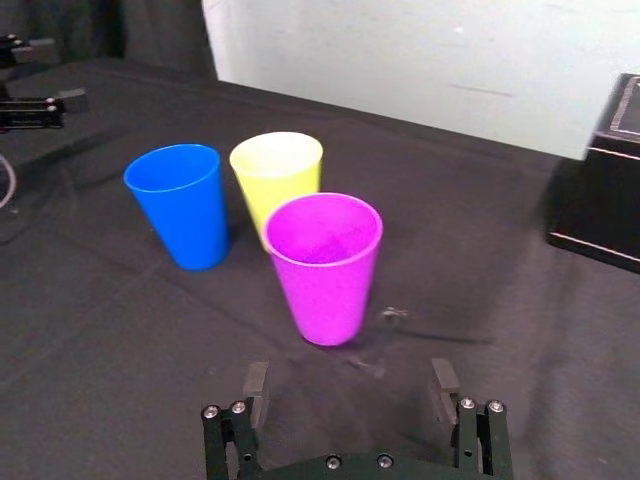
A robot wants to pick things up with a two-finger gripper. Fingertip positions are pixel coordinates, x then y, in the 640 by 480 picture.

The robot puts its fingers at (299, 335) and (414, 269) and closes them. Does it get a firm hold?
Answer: No

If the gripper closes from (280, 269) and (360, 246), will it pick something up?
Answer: No

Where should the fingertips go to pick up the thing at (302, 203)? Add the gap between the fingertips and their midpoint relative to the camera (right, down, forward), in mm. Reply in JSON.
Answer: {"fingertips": [[252, 269], [398, 260]], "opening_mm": 86, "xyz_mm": [1, 11, 232]}

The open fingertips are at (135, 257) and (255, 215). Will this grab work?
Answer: No

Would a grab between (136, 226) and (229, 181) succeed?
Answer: Yes

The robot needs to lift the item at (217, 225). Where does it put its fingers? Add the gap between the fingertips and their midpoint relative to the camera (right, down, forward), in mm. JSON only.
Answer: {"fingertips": [[123, 218], [240, 184]], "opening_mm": 85, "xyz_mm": [-103, -34, 289]}

